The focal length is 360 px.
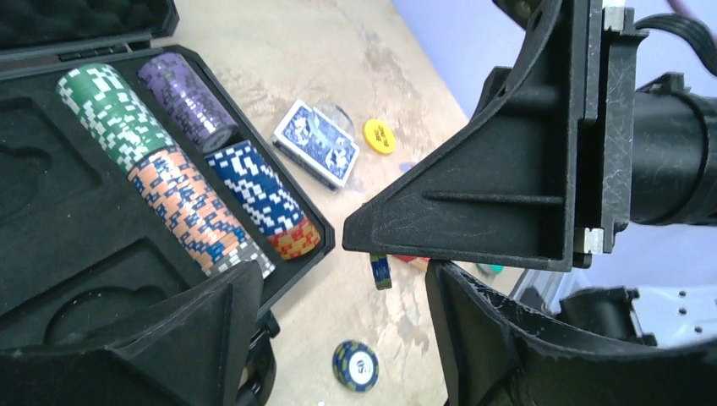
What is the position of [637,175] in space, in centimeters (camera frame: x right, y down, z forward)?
(10.5, -1.2, 13.8)

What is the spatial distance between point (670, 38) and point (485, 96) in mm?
504

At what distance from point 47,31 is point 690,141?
356mm

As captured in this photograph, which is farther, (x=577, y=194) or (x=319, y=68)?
(x=319, y=68)

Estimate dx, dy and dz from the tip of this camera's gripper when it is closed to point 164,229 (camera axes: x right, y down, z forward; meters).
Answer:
(-0.117, -0.011, 0.078)

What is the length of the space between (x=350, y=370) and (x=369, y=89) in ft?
1.22

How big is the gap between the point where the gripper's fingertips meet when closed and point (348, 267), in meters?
0.23

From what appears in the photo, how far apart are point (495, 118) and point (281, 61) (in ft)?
1.18

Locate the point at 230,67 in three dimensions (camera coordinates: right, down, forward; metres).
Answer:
(-0.141, -0.147, 0.380)

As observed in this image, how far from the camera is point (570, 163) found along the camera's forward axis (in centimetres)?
12.1

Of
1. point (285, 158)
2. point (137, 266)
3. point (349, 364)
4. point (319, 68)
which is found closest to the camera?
point (137, 266)

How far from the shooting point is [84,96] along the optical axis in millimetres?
219

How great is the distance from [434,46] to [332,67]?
0.30 metres

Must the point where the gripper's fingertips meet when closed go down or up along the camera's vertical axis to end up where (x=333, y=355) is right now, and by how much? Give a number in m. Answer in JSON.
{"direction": "down", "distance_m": 0.107}

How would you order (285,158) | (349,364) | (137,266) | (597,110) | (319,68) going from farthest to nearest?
1. (319,68)
2. (285,158)
3. (349,364)
4. (137,266)
5. (597,110)

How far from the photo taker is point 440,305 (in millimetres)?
128

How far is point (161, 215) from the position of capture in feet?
0.74

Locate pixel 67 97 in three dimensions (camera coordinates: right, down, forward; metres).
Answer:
(-0.182, -0.067, 0.220)

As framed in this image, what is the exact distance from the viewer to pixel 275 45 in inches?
17.15

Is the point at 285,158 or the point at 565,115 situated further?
the point at 285,158

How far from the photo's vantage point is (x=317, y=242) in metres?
0.28

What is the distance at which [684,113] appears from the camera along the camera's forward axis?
0.460 feet

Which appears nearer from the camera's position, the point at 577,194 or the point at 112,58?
the point at 577,194

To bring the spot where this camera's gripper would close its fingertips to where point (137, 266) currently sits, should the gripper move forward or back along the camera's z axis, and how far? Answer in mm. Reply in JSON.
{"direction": "forward", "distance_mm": 70}

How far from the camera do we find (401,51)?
2.045 feet

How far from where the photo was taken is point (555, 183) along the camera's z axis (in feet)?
0.42

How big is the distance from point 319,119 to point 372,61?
0.21 metres
